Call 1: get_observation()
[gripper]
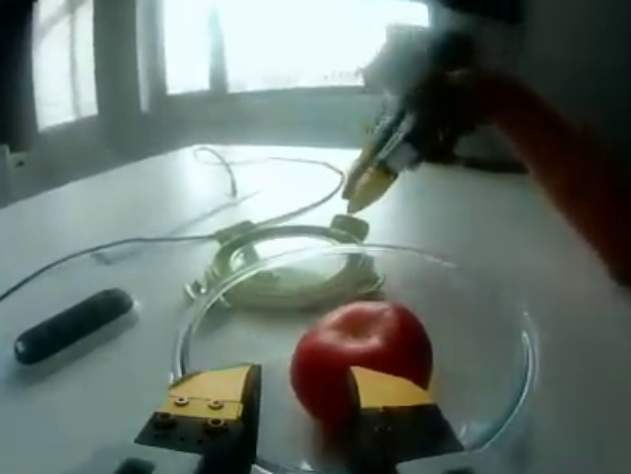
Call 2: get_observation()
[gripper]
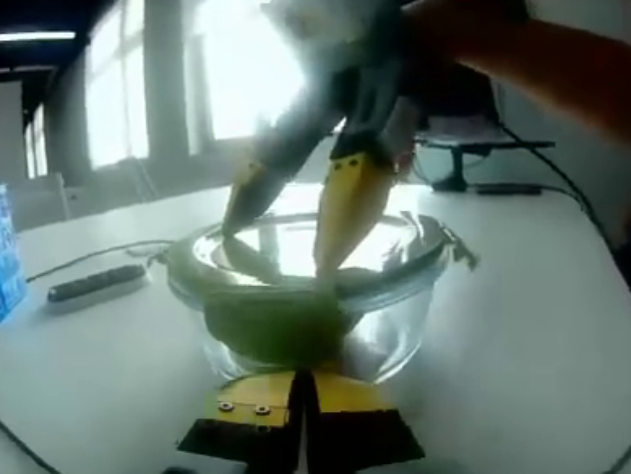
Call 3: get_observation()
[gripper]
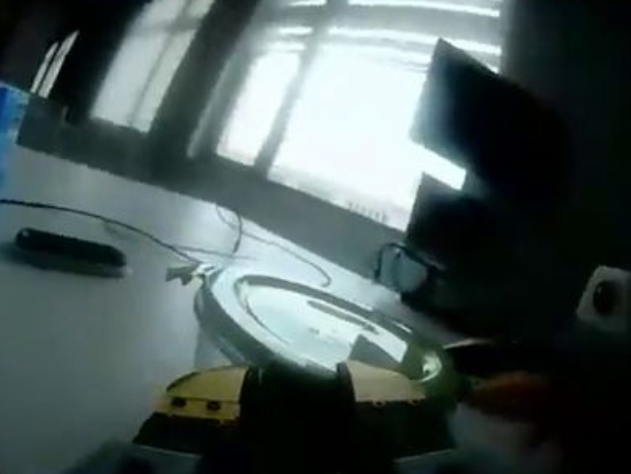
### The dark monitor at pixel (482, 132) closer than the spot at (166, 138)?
Yes

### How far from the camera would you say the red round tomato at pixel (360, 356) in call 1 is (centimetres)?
Roughly 14.4 centimeters

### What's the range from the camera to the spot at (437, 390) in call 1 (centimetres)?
Roughly 18.8 centimeters

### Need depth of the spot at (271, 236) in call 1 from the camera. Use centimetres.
Roughly 40.3 centimeters

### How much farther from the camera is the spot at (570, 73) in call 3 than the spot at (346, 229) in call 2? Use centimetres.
92.2 centimeters

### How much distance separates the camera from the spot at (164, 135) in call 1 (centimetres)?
Roughly 199.7 centimeters

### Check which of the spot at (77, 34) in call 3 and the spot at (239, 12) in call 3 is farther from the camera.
The spot at (77, 34) in call 3

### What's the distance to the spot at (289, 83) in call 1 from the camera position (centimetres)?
Roughly 152.2 centimeters

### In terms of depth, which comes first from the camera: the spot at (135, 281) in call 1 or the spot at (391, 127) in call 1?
The spot at (135, 281) in call 1

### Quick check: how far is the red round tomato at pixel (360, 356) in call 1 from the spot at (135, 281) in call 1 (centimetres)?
Roughly 26.3 centimeters

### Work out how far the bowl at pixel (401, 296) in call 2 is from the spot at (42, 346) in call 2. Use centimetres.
Roughly 26.8 centimeters

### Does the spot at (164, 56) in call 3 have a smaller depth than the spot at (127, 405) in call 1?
No

